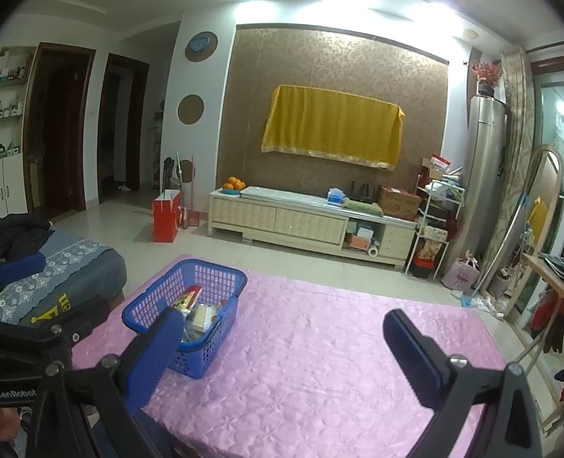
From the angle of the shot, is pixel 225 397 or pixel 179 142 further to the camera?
pixel 179 142

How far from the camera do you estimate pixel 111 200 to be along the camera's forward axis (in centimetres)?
262.8

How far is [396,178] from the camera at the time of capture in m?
1.936

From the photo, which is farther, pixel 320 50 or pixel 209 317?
pixel 320 50

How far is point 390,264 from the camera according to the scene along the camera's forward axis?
1913 mm

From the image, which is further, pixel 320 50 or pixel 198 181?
pixel 198 181

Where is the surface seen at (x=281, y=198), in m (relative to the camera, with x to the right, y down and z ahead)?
(-0.005, -0.233, 1.850)

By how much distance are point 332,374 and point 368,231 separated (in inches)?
60.27

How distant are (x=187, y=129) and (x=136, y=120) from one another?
1.564m

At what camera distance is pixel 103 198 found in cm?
263.7

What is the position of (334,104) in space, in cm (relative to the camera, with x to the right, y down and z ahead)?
(43.4, -103.6, 177.3)

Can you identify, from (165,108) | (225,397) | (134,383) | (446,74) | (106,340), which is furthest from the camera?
(165,108)

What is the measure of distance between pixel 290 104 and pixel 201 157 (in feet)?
3.157

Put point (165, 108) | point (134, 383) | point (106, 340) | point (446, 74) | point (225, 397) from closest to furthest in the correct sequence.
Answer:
point (134, 383) → point (225, 397) → point (106, 340) → point (446, 74) → point (165, 108)

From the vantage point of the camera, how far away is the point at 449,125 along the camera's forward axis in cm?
165.3

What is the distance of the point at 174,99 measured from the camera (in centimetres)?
197.7

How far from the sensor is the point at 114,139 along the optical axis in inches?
119.10

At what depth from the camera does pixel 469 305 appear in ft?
4.502

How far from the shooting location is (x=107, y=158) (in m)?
3.044

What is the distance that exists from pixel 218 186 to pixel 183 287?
1851 mm

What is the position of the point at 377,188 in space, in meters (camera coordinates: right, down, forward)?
(0.840, -0.364, 1.994)

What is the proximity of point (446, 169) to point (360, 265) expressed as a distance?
1.145 m

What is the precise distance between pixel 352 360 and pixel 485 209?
1.894 metres
